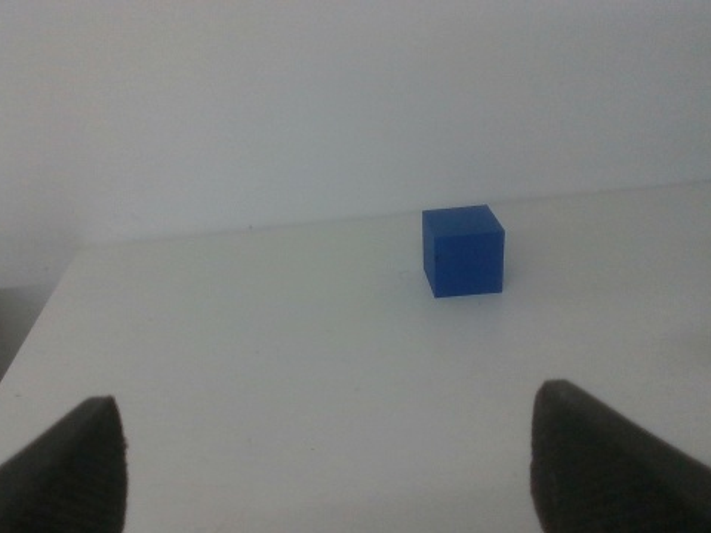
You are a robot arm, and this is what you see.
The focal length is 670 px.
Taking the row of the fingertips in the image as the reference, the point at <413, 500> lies below it.
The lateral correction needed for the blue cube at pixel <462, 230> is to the right.
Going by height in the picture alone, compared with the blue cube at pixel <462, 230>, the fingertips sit lower.
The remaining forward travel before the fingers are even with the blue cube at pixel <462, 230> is 35.5 cm.
